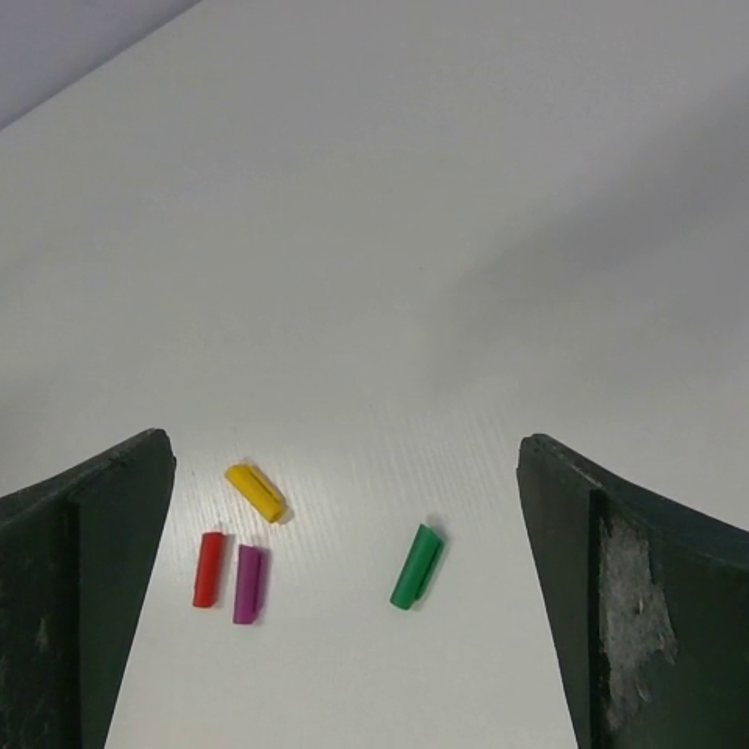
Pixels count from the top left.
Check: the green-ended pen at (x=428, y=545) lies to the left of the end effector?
No
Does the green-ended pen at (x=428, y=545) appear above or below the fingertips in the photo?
Below
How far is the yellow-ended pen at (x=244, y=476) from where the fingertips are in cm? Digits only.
22.0
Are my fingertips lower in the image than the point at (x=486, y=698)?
No
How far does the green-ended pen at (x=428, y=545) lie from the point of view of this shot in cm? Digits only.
30.7
